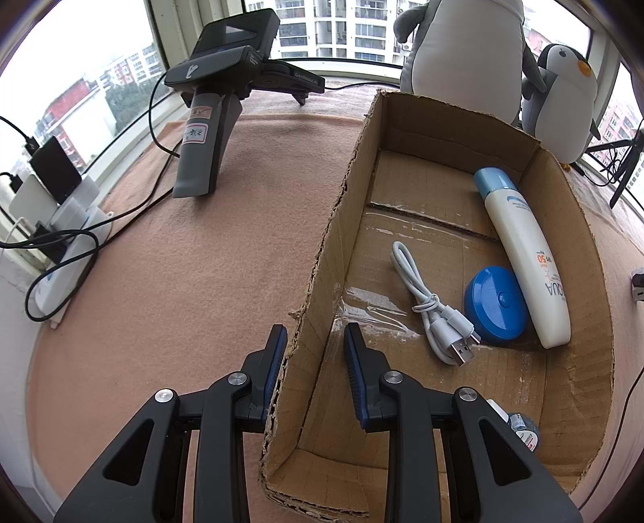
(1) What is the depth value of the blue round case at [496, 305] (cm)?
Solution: Somewhere near 11.9 cm.
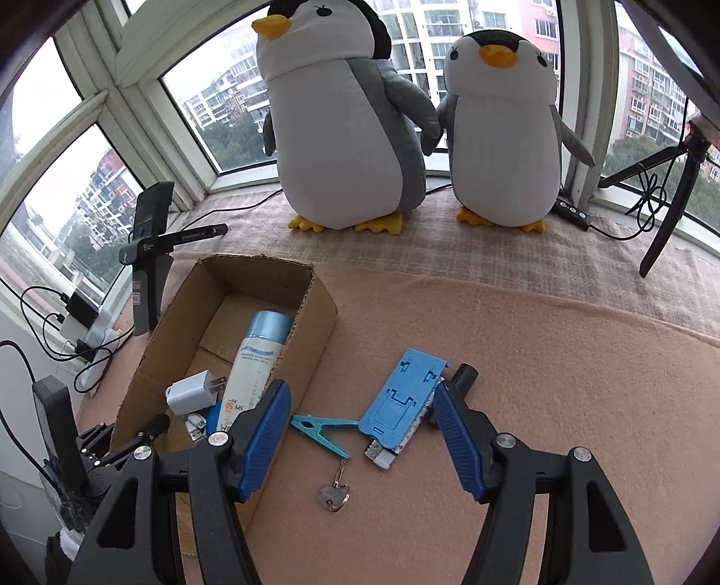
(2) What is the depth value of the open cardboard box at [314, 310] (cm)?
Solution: Somewhere near 21.1 cm.
